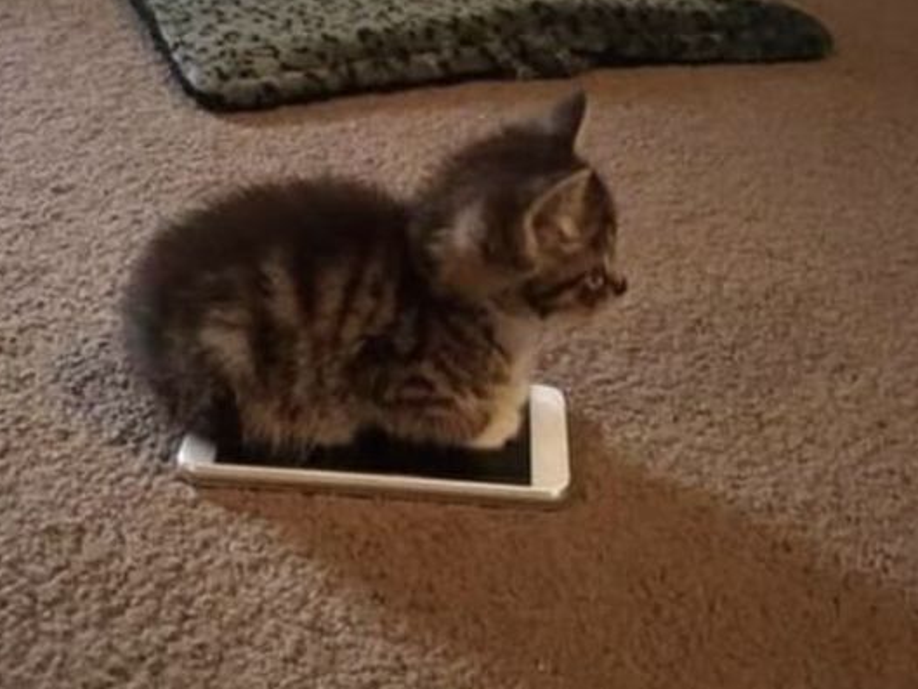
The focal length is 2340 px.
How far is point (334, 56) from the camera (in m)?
1.210
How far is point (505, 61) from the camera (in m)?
1.240
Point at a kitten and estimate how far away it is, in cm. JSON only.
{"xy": [377, 295], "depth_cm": 90.5}
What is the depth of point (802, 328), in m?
1.045
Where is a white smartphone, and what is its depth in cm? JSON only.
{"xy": [410, 465], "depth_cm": 93.0}
